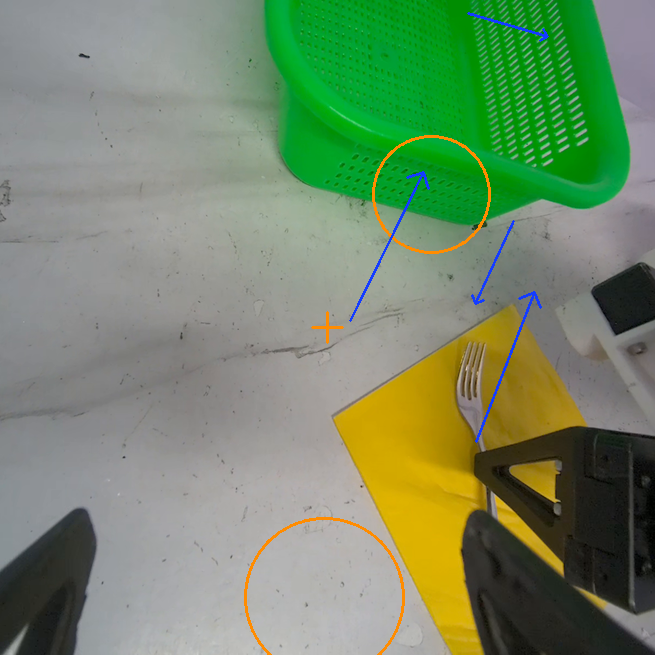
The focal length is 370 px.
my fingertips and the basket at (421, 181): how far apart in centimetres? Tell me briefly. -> Looks like 23.3 centimetres.
